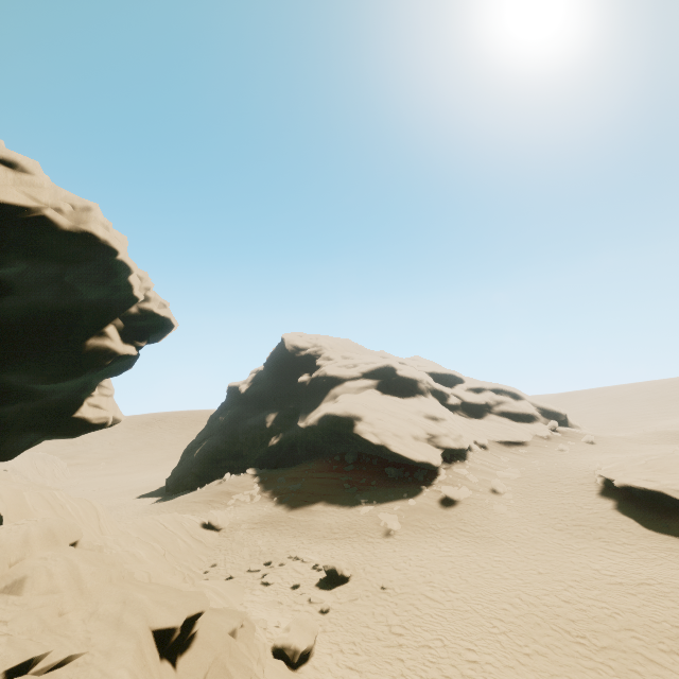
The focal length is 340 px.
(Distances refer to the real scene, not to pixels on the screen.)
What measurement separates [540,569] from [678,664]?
18.4ft

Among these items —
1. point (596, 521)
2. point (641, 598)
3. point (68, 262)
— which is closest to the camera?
point (68, 262)

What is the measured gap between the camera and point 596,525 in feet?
66.5

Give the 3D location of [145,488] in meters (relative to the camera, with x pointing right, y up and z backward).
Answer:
(-30.12, -23.19, -52.81)

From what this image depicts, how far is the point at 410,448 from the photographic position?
1156 inches

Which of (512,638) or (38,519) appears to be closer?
(38,519)

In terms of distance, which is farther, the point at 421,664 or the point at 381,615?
the point at 381,615

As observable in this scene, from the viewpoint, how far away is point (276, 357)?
54.7 meters

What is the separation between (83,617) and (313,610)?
38.0 feet

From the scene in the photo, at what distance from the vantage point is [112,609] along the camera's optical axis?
21.5 feet

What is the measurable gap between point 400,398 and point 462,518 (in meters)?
16.2

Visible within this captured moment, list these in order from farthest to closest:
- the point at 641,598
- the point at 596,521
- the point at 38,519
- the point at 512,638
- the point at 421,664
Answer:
the point at 596,521, the point at 641,598, the point at 512,638, the point at 421,664, the point at 38,519

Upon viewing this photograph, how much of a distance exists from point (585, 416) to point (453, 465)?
203ft

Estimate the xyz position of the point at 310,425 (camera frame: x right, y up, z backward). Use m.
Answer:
(-3.16, -9.38, -36.81)

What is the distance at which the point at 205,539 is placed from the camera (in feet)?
80.9

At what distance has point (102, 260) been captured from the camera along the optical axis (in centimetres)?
895

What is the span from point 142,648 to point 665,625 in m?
17.8

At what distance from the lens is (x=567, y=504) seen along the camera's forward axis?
2338 centimetres

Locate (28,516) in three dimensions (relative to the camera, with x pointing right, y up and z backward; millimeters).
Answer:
(-12389, -7028, -13508)

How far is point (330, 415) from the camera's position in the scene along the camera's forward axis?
116ft

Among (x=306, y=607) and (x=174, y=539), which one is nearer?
(x=306, y=607)

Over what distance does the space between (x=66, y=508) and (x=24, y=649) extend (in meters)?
15.7

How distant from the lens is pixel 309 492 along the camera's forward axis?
1164 inches
